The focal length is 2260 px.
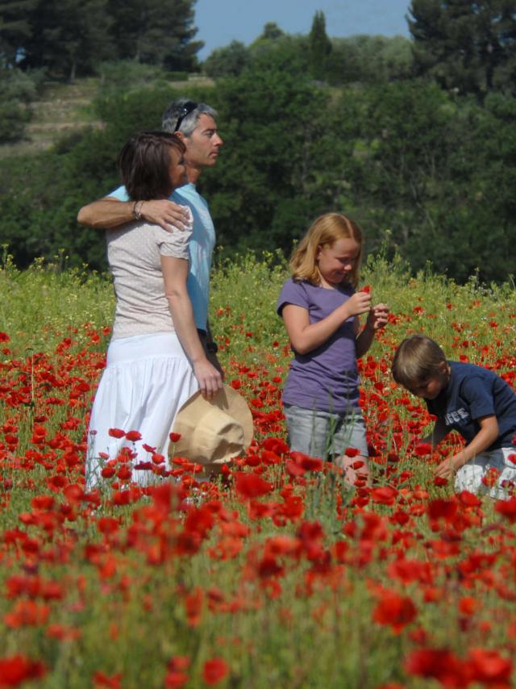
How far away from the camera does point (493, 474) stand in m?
7.75

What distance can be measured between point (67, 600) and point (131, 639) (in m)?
0.36

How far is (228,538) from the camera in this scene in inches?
198

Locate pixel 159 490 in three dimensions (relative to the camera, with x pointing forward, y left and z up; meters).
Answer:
(4.56, 0.20, -0.29)

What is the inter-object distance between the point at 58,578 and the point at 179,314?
366 centimetres

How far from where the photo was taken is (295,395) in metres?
9.74

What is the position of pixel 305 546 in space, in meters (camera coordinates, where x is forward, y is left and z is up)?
(4.46, -0.09, -0.40)

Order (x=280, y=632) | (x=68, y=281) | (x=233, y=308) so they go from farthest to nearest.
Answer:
(x=68, y=281) → (x=233, y=308) → (x=280, y=632)

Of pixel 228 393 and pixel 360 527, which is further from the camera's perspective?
pixel 228 393

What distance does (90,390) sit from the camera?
1313 cm

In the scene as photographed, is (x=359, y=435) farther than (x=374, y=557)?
Yes

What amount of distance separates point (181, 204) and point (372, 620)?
522cm

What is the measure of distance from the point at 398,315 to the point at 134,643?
1809cm

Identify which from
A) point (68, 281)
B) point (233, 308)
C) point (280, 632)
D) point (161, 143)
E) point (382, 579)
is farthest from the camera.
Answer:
point (68, 281)

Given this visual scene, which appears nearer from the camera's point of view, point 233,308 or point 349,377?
point 349,377

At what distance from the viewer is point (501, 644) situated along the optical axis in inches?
177

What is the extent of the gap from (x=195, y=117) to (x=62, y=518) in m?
4.50

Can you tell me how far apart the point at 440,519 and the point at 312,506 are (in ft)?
2.25

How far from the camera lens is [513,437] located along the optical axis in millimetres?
9687

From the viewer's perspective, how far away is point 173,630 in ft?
14.1

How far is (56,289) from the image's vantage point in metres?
25.8

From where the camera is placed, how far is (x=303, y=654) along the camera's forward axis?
4.31 metres

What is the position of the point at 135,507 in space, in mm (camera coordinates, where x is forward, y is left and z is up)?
(7520, 407, -544)
